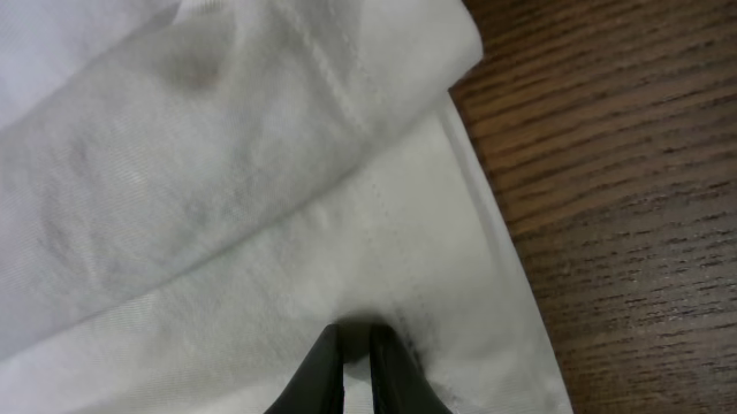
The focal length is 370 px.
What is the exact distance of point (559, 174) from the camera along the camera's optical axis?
0.265ft

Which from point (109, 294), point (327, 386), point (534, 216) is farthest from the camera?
point (109, 294)

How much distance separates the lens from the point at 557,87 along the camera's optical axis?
0.250 feet

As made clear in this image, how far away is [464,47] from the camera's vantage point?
76 millimetres

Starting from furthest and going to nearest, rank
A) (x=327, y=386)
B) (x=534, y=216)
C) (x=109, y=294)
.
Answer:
(x=109, y=294)
(x=534, y=216)
(x=327, y=386)

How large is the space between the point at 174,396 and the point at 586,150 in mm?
135

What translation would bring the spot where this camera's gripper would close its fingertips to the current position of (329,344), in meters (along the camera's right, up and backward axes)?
(-0.007, 0.005, 0.016)

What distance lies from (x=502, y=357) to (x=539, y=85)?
0.07 metres

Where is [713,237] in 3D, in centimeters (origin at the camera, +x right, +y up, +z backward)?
(7.4, -0.7, -7.9)

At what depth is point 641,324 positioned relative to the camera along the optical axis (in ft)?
0.28

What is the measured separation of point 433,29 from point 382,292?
63 mm

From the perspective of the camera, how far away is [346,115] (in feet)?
0.28

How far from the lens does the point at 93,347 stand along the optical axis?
11.7 cm

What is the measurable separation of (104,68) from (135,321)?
72mm

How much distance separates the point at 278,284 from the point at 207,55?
0.06m

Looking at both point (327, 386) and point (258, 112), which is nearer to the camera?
point (327, 386)

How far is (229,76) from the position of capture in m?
0.09

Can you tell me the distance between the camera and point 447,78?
80 mm

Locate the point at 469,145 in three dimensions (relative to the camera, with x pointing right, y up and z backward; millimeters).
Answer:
(23, 13, -83)

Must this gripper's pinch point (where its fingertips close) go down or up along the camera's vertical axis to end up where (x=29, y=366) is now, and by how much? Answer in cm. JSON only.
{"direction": "down", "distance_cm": 1.8}

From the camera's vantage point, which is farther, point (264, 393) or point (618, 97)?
point (264, 393)

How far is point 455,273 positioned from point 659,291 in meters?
0.04

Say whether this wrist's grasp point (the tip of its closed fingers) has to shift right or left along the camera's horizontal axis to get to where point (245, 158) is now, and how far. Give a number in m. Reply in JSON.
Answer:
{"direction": "left", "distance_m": 0.028}

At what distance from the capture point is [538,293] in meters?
0.09

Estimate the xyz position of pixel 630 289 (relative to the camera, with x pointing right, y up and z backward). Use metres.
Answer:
(0.061, -0.019, -0.084)

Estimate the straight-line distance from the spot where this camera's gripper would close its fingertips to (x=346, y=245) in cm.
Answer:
2.5
